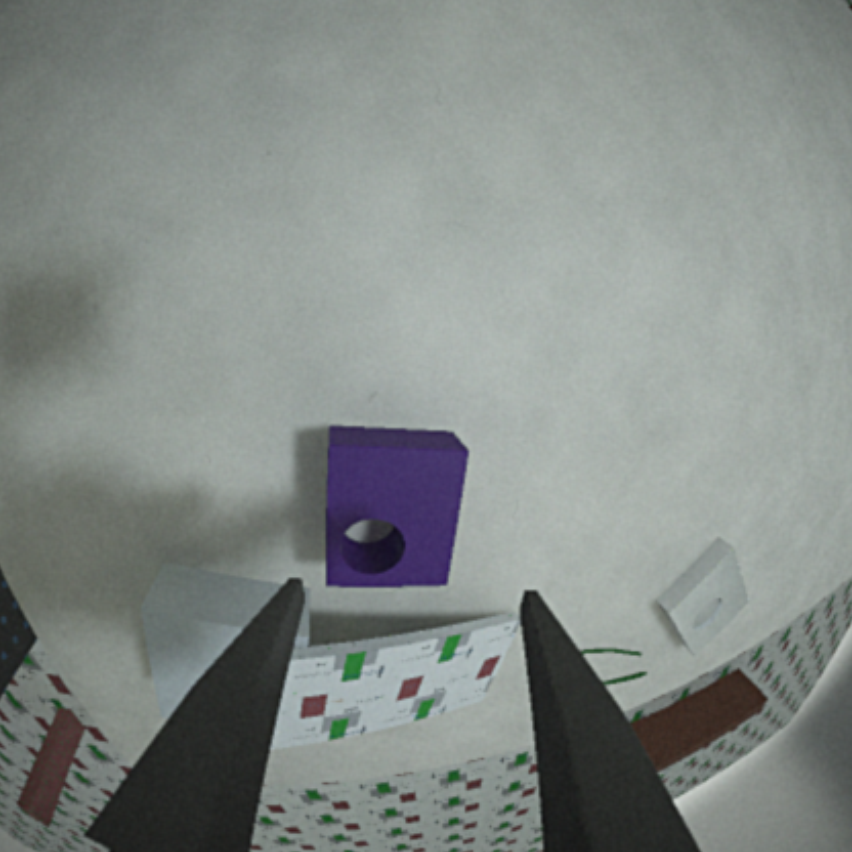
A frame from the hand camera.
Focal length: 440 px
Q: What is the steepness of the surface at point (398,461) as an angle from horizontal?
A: 0°.
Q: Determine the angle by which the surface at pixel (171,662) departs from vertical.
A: 90°.
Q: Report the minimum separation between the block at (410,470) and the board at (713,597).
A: 7 in.
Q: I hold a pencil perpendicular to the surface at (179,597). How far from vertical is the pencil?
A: 90°.
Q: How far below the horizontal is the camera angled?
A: 70°.
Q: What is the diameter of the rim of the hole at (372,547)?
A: 1 in.
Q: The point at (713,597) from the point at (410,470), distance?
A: 10 in.
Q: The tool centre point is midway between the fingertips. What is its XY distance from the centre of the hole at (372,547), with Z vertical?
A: 1 in.
